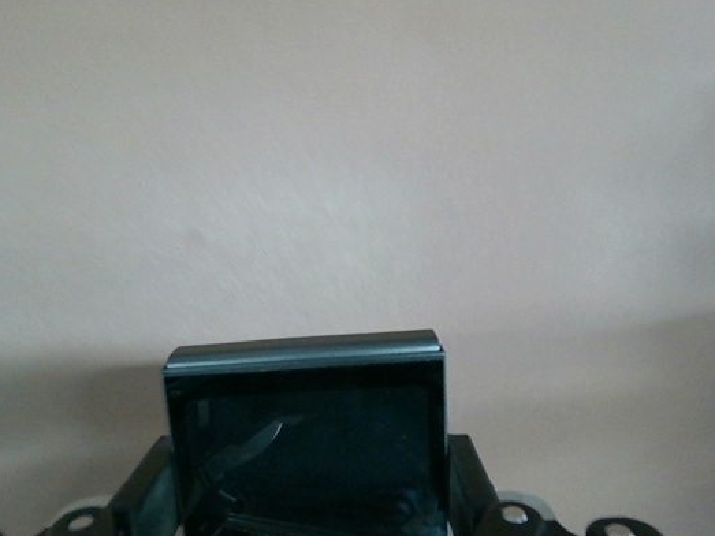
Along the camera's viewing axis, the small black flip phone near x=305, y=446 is 13.8 cm out.
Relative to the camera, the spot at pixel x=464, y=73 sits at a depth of 27.3 cm.
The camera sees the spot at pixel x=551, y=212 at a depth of 28.5 cm.
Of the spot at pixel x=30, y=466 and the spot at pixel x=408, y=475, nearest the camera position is the spot at pixel x=408, y=475.
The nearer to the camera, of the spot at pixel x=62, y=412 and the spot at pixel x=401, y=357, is the spot at pixel x=401, y=357.
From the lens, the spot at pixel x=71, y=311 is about 21.2 cm away.
